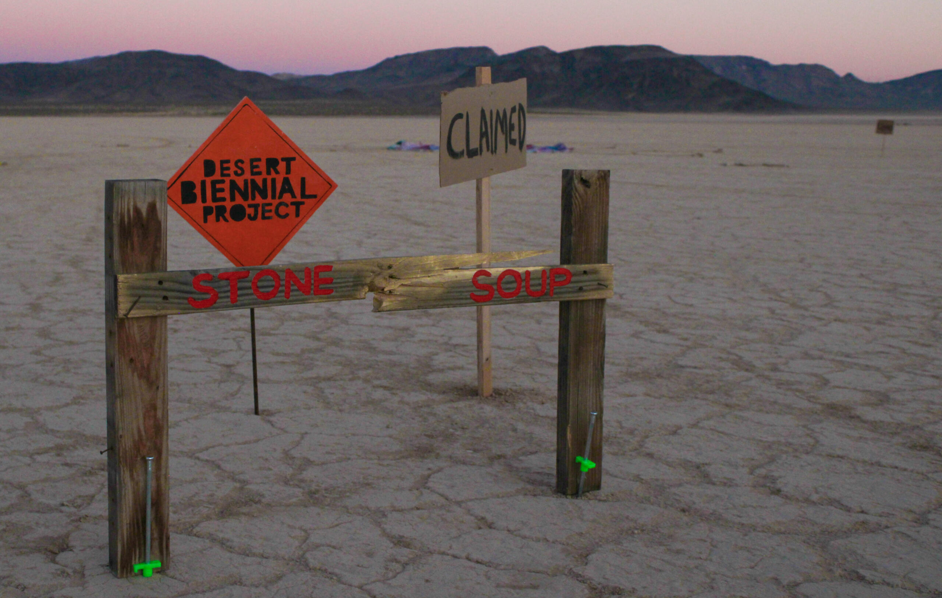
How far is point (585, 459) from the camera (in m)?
3.00
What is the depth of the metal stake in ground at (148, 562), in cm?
243.8
